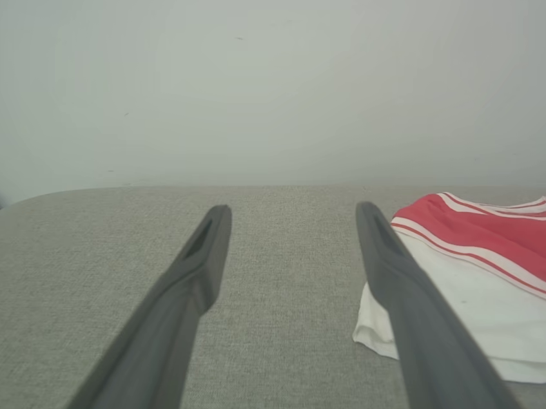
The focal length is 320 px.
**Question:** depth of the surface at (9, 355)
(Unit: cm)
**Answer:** 21.6

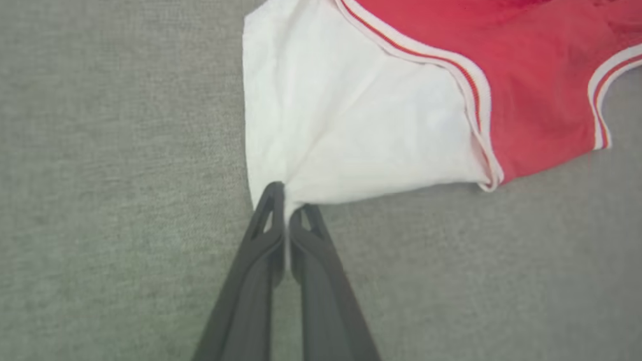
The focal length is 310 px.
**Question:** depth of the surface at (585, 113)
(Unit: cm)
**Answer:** 19.8

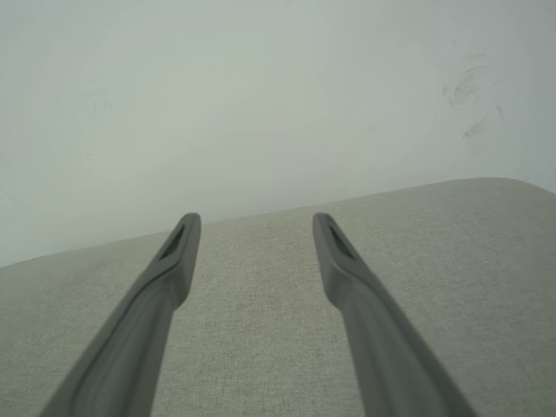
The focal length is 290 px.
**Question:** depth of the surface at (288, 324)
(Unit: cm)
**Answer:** 27.2

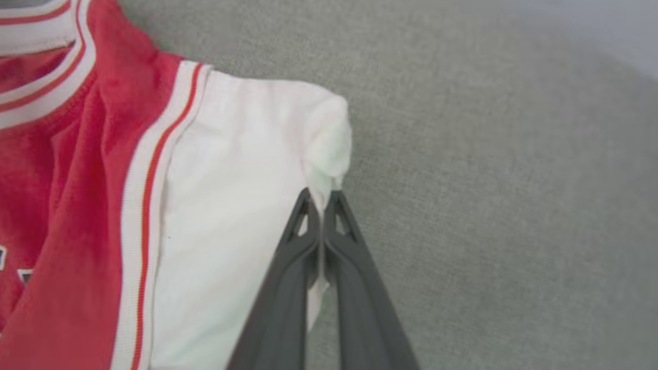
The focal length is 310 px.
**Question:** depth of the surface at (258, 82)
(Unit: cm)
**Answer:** 15.7

